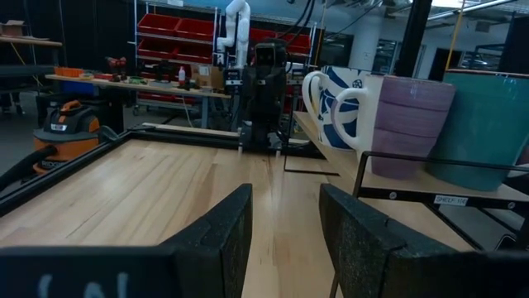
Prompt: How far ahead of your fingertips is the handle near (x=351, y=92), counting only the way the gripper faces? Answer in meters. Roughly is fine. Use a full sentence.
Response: Counting only the direction the gripper points, the handle near (x=351, y=92) is ahead of the jaw tips by 0.19 m.

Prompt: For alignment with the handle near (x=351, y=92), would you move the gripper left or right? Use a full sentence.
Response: From the hand's current position, the handle near (x=351, y=92) is to the right.

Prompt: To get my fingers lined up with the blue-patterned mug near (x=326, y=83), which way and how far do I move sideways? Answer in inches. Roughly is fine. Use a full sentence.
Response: The lateral offset of the blue-patterned mug near (x=326, y=83) from the gripper fingertips is 3 in to the right.

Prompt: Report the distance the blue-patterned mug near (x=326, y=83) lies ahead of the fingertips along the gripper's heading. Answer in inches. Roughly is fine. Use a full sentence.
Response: For the fingertips to be even with the blue-patterned mug near (x=326, y=83), the arm must advance 11 in.

